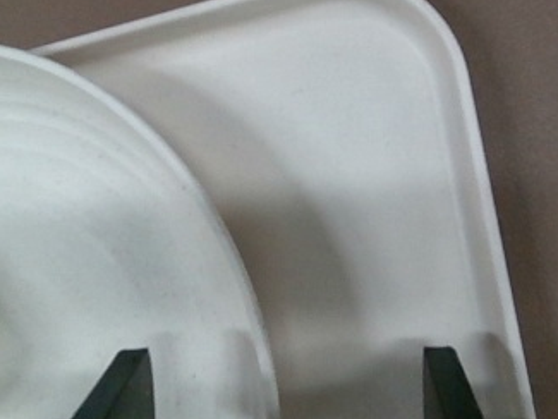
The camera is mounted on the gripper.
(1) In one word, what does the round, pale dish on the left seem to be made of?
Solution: Plastic
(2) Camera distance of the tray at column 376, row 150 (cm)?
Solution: That's 16.3 cm.
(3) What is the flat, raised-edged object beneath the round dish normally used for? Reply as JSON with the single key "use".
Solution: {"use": "carrying or serving food and dishes"}
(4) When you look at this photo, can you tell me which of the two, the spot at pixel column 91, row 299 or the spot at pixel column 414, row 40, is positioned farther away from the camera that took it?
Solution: The spot at pixel column 91, row 299.
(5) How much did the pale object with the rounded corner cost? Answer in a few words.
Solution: Can't tell from the photo
